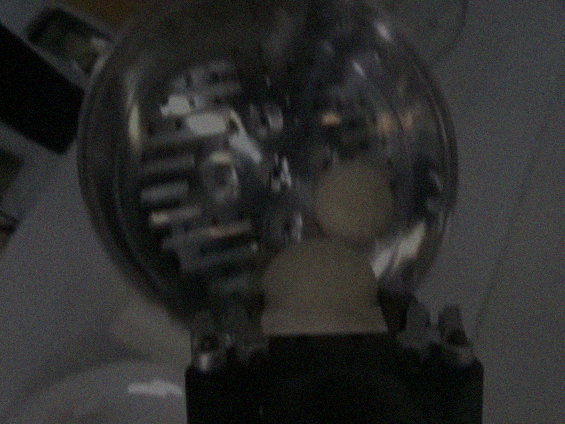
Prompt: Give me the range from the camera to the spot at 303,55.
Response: The depth is 14.2 inches.

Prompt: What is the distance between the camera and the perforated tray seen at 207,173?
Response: Depth: 13.9 inches.

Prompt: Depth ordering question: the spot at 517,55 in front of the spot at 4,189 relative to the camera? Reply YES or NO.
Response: YES.

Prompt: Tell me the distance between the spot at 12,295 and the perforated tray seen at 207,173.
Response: Roughly 11.7 inches.

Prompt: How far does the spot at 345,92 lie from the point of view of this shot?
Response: 14.1 inches, roughly.

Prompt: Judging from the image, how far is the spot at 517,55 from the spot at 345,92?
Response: Close to 17.5 inches.

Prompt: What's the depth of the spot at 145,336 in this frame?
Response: Roughly 11.2 inches from the viewpoint.

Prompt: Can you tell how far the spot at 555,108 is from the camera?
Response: The spot at 555,108 sits about 23.5 inches away.

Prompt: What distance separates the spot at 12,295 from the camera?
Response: Estimated at 18.3 inches.

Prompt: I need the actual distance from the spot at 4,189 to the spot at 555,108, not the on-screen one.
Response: Roughly 48.0 inches in a straight line.

